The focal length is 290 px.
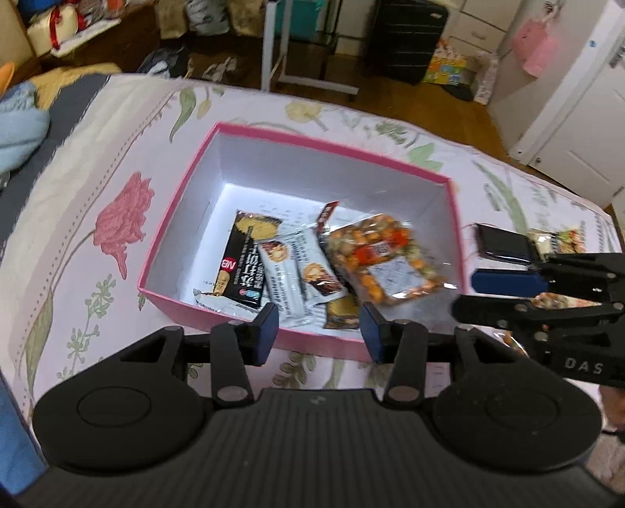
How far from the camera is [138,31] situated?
2.197 feet

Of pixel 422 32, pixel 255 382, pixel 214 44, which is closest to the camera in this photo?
pixel 255 382

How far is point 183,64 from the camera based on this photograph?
2.658 feet

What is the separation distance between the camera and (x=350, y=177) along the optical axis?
34.7cm

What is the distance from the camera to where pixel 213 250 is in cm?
33.6

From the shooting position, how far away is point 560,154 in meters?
1.107

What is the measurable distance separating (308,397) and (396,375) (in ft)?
0.079

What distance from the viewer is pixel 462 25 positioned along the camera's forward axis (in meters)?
1.188

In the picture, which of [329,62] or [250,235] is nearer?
[250,235]

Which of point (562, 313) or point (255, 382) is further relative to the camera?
point (255, 382)

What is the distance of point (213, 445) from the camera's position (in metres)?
0.044

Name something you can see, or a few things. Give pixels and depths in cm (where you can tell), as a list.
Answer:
- floral bedspread (97, 187): 37.1 cm
- black biscuit packet (246, 262): 32.2 cm
- dark wallet-like case (502, 242): 40.4 cm
- pink box (249, 317)

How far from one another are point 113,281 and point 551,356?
16.99 inches

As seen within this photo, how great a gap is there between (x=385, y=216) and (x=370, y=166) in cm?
6.2

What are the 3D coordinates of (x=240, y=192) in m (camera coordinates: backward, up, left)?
(-0.383, 0.067, 0.103)

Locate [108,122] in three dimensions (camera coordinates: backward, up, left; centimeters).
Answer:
(-43.6, 23.8, 41.4)

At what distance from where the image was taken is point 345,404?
58 millimetres

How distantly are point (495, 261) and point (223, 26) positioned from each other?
1.522 metres
